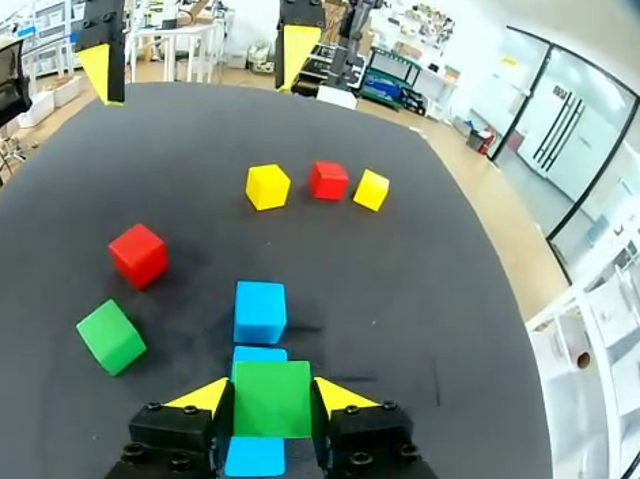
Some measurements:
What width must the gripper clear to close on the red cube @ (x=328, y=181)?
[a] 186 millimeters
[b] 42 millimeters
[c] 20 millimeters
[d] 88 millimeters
b

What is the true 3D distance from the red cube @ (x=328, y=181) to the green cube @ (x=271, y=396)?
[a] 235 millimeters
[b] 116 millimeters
a

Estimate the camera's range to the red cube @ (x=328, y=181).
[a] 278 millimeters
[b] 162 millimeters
a

